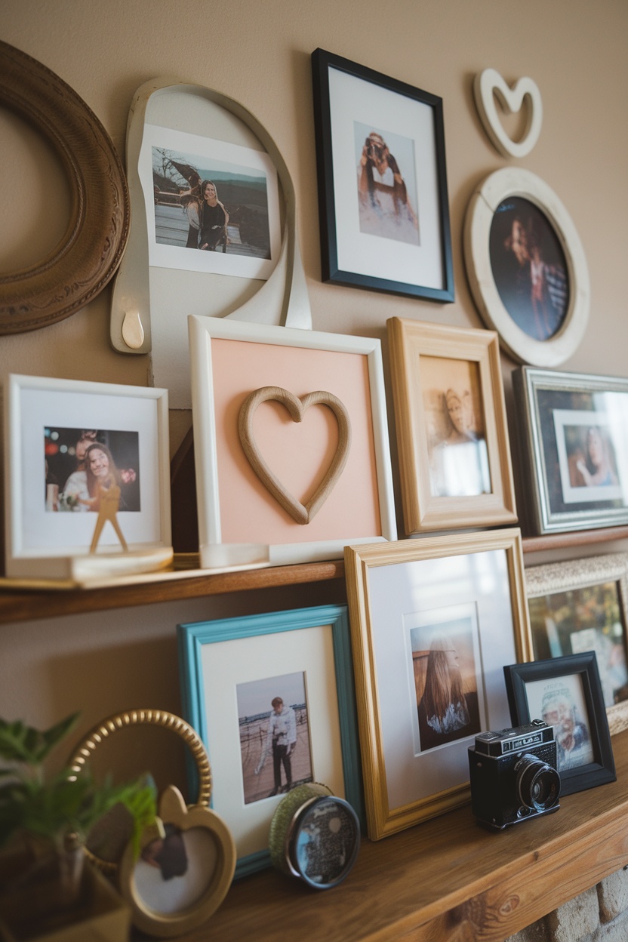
The longest side of the framed portrait photo seen at column 429, row 664 is approximately 29 centimetres.
To fit around the small round tin seen at column 315, row 835, the fingers should spread 9 centimetres.
A gripper closing on the vintage camera seen at column 514, row 774 needs an opening of about 11 centimetres.
The overall length of the photo of person outdoors seen at column 455, row 428 works out to 15 centimetres.
Of the small round tin seen at column 315, row 835 and the framed portrait photo seen at column 429, row 664, the one farther from the camera is the framed portrait photo.
As for the vintage camera seen at column 514, row 774 and the photo of person outdoors seen at column 455, row 428, the farther away is the photo of person outdoors.
